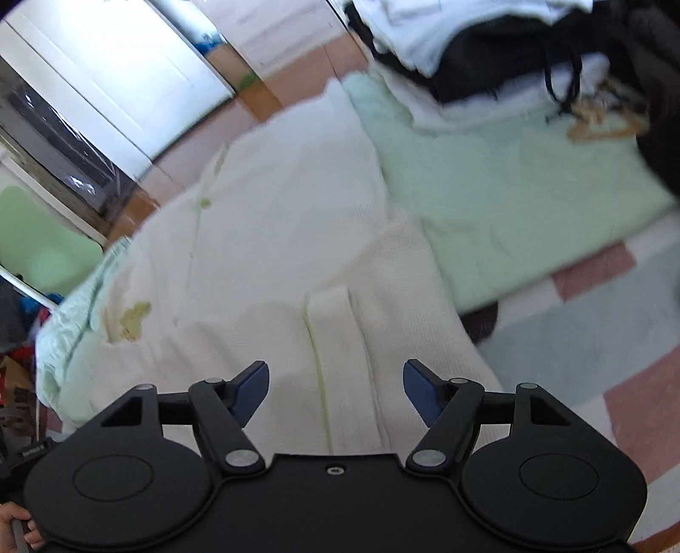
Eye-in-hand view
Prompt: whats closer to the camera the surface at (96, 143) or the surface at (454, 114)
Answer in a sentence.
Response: The surface at (454, 114) is in front.

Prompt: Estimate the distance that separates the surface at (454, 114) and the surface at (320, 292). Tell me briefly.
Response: Straight line: 22.0 cm.

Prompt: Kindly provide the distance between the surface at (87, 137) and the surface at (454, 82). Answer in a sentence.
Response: It comes to 224.5 cm.

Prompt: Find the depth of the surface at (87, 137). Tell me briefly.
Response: Close to 141.8 cm.

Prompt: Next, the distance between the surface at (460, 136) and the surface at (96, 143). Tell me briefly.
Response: About 222.5 cm.

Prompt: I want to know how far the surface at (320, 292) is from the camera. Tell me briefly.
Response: Depth: 24.0 cm.

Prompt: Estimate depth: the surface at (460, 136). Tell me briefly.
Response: Depth: 26.7 cm.

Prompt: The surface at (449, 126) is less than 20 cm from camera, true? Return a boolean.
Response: False

